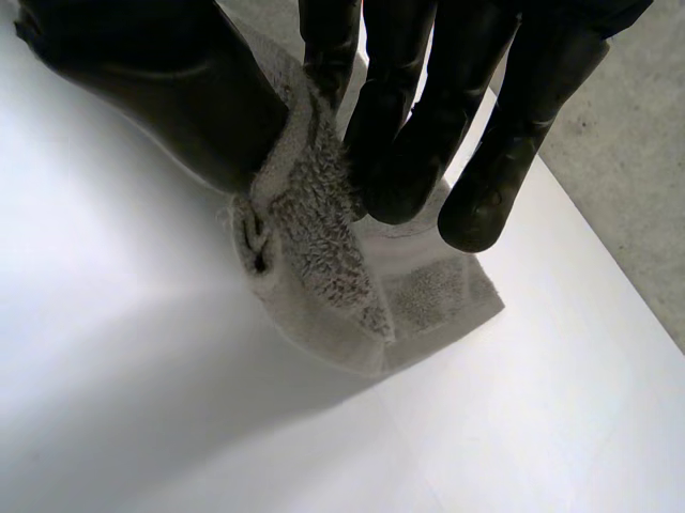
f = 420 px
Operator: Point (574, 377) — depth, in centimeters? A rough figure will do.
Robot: 42 centimeters
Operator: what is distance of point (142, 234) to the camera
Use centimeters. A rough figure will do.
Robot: 26 centimeters
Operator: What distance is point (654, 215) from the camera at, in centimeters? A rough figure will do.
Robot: 60 centimeters
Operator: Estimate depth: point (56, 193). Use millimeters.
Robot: 243 millimeters
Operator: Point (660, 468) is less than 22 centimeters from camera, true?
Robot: no
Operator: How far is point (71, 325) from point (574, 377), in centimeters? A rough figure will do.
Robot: 44 centimeters
